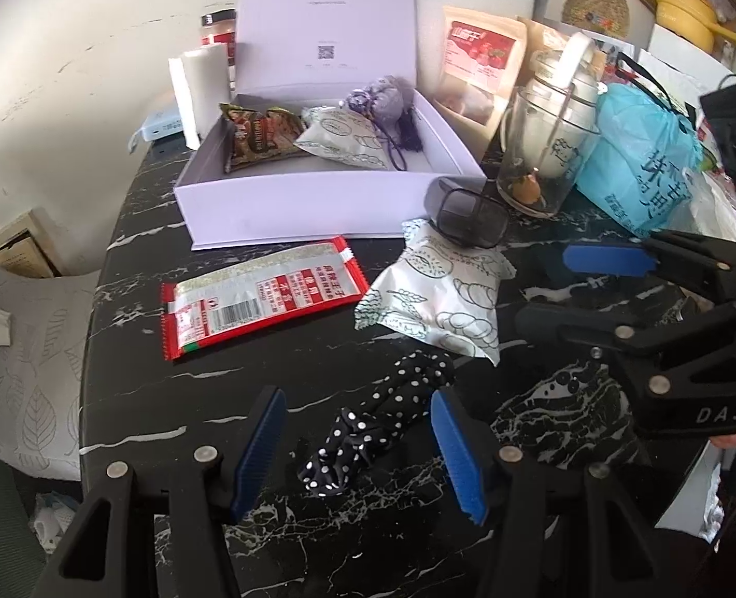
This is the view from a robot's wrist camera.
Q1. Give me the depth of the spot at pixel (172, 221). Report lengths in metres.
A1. Depth: 0.249 metres.

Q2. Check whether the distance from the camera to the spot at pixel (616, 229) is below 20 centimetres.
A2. Nope

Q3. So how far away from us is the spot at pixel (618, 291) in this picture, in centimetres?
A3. Depth: 24.0 centimetres.

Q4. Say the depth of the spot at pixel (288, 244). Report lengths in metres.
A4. It's 0.237 metres away.

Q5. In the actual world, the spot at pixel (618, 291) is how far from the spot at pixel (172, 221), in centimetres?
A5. I get 42.9 centimetres.

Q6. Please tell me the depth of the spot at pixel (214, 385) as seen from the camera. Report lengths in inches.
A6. Maybe 6.6 inches.

